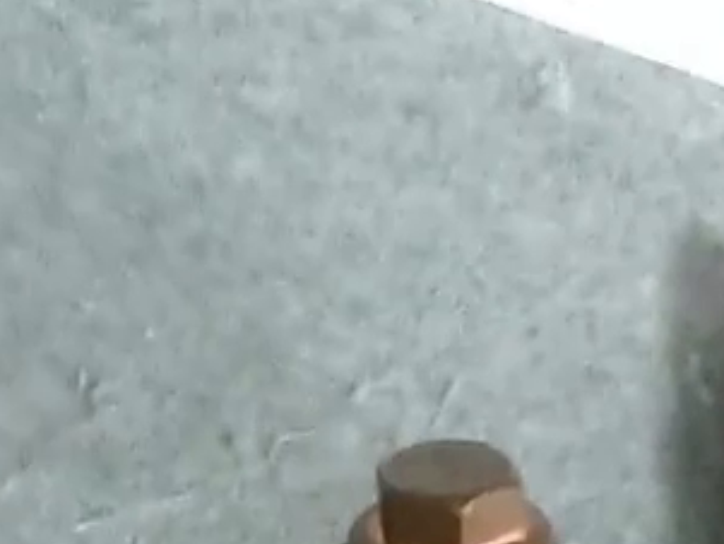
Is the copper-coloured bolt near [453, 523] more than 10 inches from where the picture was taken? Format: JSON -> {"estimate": false}
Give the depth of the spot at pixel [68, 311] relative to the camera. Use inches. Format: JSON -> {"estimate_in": 13.1}
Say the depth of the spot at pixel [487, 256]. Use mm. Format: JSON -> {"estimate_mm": 393}
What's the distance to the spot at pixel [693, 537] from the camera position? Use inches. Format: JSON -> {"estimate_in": 14.1}
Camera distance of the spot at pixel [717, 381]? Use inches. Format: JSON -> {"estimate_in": 15.7}
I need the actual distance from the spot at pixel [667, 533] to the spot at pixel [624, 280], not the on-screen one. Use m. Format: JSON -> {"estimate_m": 0.100}
